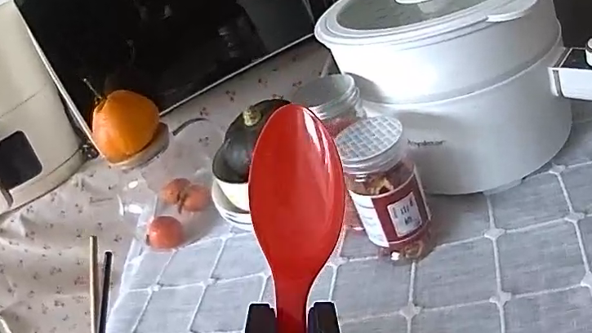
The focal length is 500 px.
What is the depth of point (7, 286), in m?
0.695
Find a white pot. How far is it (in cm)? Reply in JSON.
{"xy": [451, 44], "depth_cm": 35.0}
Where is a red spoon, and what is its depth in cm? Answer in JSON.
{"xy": [297, 180], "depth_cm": 12.3}
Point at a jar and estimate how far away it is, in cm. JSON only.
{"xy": [383, 184], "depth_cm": 38.0}
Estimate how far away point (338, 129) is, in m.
0.407
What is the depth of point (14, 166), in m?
0.655
